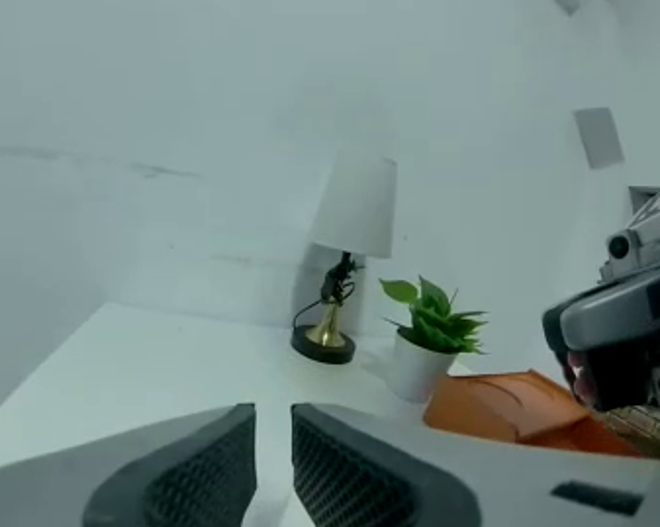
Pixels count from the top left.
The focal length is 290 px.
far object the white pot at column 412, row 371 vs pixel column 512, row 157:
pixel column 512, row 157
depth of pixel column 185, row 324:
0.52 m
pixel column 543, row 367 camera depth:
1.08 m
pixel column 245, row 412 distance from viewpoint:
0.10 m
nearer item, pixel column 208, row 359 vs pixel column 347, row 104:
pixel column 208, row 359
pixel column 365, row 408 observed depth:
0.42 m
